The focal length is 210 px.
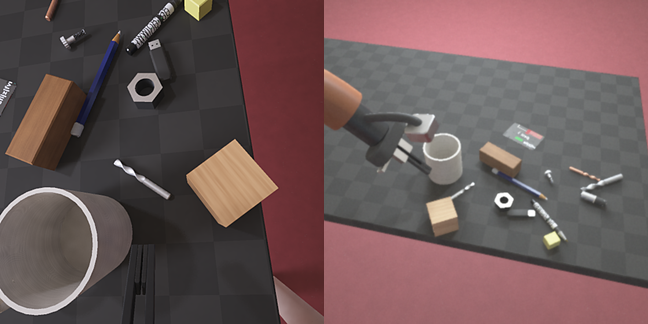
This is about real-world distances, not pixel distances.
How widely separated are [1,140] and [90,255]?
0.558ft

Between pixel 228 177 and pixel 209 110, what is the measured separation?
0.090 meters

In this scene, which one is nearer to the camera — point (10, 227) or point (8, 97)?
point (10, 227)

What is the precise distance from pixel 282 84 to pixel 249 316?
4.007 feet

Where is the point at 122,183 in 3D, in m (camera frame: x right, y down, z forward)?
(-0.040, 0.022, 0.216)

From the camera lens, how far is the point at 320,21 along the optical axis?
117.0 centimetres

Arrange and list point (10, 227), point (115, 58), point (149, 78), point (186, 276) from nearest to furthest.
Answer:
point (10, 227)
point (186, 276)
point (149, 78)
point (115, 58)

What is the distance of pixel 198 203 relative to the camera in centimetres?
20.2

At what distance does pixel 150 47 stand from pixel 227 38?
85 mm

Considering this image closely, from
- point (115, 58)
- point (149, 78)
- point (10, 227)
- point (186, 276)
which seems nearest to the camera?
point (10, 227)

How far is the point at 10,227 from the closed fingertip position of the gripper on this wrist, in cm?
9.9

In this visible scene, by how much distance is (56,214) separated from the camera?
19.6 cm

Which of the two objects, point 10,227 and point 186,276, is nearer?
point 10,227

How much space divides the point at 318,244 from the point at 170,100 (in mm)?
1074

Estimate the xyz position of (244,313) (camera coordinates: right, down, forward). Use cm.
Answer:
(6.8, 12.6, 17.7)

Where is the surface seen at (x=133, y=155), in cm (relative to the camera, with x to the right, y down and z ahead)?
(-3.0, -0.7, 22.1)

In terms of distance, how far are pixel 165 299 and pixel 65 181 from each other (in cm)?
15.0

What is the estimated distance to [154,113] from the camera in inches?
8.97

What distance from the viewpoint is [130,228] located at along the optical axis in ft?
0.656

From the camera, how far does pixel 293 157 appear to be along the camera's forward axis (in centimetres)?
103.6

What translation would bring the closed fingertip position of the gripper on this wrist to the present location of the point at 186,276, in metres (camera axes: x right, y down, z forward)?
(0.033, 0.049, 0.061)

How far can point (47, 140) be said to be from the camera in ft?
0.670

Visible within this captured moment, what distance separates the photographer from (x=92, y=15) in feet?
0.883

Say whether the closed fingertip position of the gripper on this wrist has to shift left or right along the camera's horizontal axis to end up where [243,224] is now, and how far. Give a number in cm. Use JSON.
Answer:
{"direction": "right", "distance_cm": 8.4}

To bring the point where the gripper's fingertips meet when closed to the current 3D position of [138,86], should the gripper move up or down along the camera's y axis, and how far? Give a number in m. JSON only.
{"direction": "up", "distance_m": 0.133}

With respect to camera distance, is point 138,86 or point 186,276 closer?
point 186,276

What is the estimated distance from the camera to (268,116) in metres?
1.096
